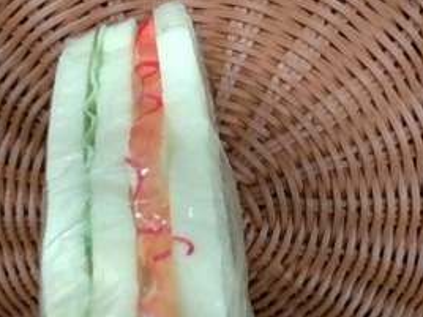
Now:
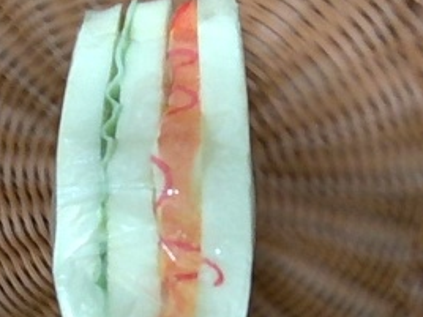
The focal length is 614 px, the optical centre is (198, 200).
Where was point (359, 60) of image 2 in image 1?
[385, 79]
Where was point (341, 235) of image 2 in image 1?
[377, 250]
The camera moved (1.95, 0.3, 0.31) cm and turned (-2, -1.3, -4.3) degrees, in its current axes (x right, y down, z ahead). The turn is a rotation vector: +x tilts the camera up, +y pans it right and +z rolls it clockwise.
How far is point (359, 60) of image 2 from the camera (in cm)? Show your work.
In image 1: (385, 79)
Lens distortion: small
Corrected for the turn = (385, 79) rotated by (2, 1.3, 4.3) degrees = (411, 71)
Disparity in x = 411 - 359 = 52 px
Pixels from centre = 411 - 198 = 213 px
Depth = (focal length * move right - pixels from centre * move ahead) / disparity = (614 * 1.95 - 213 * 0.31) / 52 = (1197.3 - 66.03) / 52 = 1131.27 / 52 = 21.8 cm
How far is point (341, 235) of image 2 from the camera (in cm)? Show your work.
In image 1: (377, 250)
Lens distortion: small
Corrected for the turn = (377, 250) rotated by (2, 1.3, 4.3) degrees = (388, 243)
Disparity in x = 388 - 341 = 47 px
Pixels from centre = 388 - 198 = 190 px
Depth = (focal length * move right - pixels from centre * move ahead) / disparity = (614 * 1.95 - 190 * 0.31) / 47 = (1197.3 - 58.9) / 47 = 1138.4 / 47 = 24.2 cm
